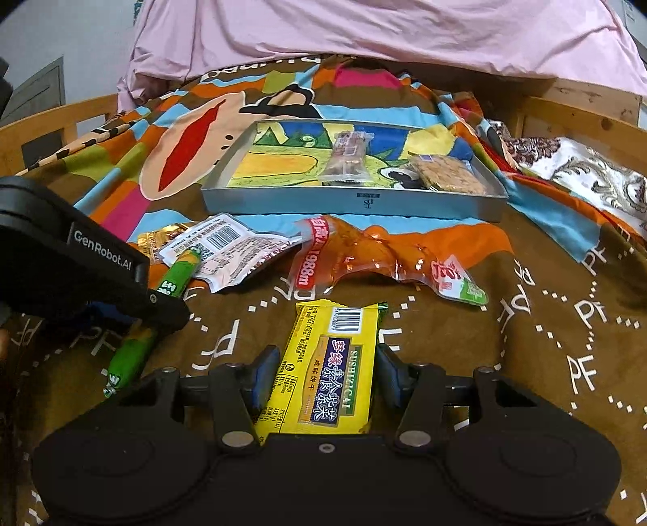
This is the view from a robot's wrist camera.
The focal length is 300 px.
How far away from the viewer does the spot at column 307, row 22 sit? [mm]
562mm
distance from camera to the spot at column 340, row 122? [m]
0.480m
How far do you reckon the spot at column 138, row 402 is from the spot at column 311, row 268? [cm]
15.1cm
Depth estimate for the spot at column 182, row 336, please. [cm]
16.7cm
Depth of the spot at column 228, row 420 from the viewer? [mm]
62mm
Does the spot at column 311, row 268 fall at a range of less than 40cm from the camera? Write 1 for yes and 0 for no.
1
